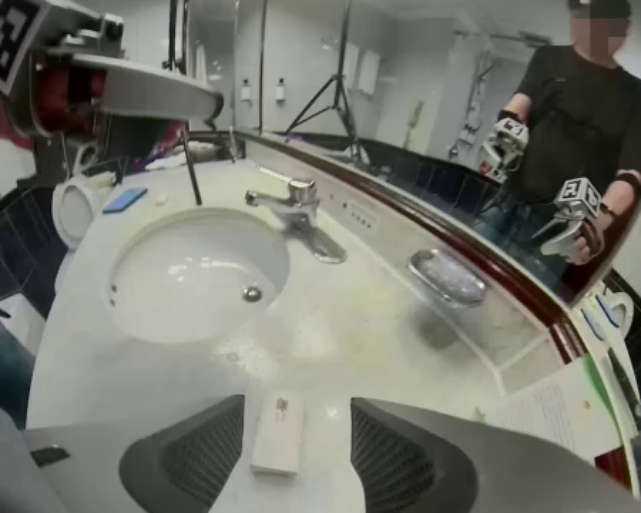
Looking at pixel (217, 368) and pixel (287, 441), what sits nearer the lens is pixel (287, 441).
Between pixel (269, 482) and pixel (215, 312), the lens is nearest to pixel (269, 482).
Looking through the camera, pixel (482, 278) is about 25.8 centimeters away.
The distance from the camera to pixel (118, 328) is 20.4 centimeters.
